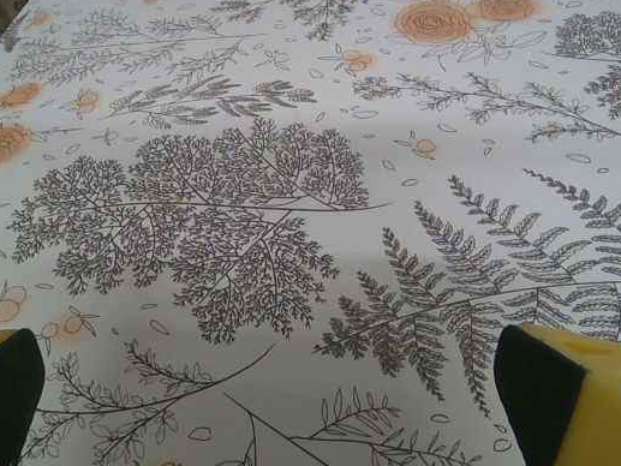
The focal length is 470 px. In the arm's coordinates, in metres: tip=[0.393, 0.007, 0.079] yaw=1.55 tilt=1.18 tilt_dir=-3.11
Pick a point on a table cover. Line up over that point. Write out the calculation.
Table cover: at (268, 165)
Going straight down, the gripper lands at: (292, 430)
Error right in the picture ≈ -0.005 m
Error up in the picture ≈ 0.107 m
Picture right, in the arm's axes = (cos(yaw), sin(yaw)) = (cos(1.55), sin(1.55)) = (0.021, 1.000)
Picture up, in the arm's axes = (-sin(yaw), cos(yaw)) = (-1.000, 0.021)
Move = error right · picture right + error up · picture up = -0.005 · (0.021, 1.000) + 0.107 · (-1.000, 0.021) = (-0.107, -0.003) m
Goal = tip + move = (0.393, 0.007) + (-0.107, -0.003) = (0.286, 0.004) m
Distance to move = √((-0.107)² + (-0.003)²) = 0.107 m
Already lined up (within 0.02 m)? 0.107 ≥ 0.02, so no
